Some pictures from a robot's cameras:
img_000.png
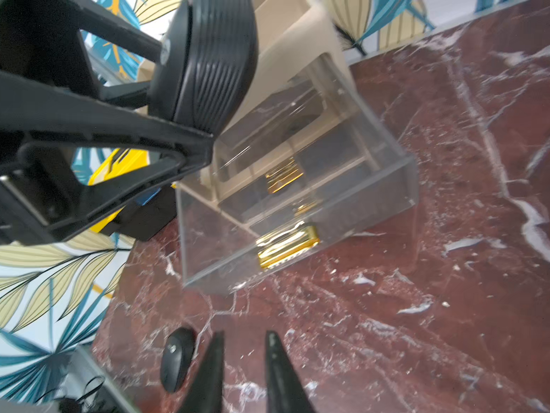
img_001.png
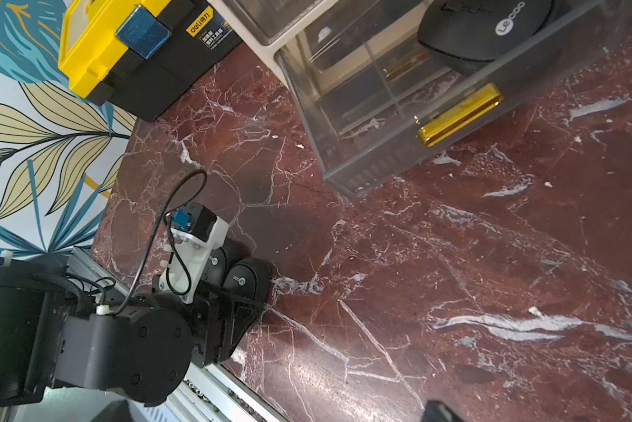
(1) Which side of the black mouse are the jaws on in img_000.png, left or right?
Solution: right
